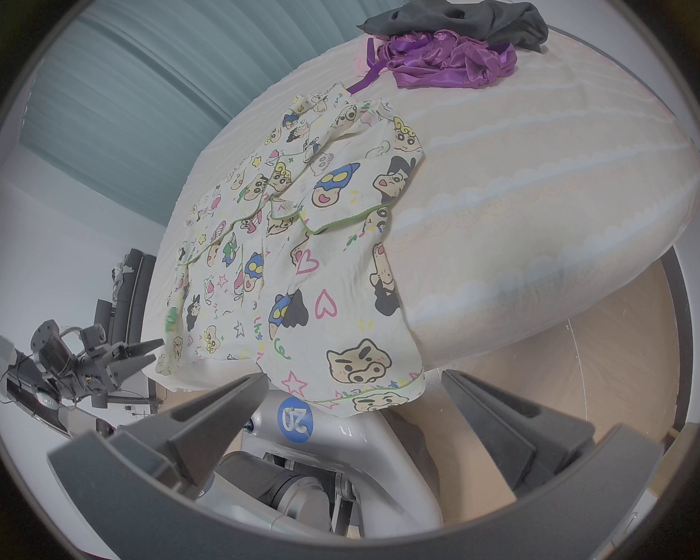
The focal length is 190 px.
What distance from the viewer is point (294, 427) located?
317 millimetres

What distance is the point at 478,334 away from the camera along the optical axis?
0.123m

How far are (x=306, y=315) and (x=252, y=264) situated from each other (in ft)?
0.394

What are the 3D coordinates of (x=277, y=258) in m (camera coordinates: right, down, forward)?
(-0.078, -0.023, 0.195)

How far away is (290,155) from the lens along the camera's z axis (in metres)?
0.253

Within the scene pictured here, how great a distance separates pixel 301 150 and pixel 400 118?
0.162m

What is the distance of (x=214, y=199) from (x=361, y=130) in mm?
412

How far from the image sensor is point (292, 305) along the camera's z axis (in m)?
0.162

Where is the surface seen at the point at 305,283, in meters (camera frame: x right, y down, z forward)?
(-0.037, 0.003, 0.159)

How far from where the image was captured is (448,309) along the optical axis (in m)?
0.127

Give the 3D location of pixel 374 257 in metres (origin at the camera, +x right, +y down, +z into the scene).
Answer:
(0.020, -0.018, 0.153)

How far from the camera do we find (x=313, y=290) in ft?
0.512

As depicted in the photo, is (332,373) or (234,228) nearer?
(332,373)

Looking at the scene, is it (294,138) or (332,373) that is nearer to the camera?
(332,373)

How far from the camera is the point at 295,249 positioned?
0.607ft

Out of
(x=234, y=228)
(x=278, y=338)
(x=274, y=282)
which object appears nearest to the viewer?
(x=278, y=338)

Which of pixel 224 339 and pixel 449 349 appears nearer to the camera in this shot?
pixel 449 349

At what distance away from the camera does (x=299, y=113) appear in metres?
0.313

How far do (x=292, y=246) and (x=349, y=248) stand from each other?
0.067 m

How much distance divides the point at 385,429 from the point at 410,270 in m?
0.307

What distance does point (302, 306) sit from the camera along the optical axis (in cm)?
15.9

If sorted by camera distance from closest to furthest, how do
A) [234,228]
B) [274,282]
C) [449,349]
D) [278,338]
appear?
[449,349], [278,338], [274,282], [234,228]

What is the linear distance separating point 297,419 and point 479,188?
17.92 inches
